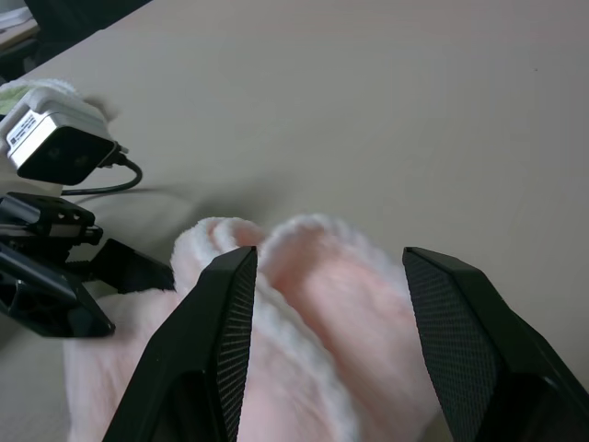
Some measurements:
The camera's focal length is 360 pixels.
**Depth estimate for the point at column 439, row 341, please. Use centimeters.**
7.9 centimeters

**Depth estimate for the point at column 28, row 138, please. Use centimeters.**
17.6 centimeters

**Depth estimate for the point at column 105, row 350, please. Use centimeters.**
17.7 centimeters

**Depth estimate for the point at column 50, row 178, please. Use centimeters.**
18.8 centimeters

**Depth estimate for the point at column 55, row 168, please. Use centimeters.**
18.7 centimeters

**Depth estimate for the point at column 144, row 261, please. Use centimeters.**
22.4 centimeters

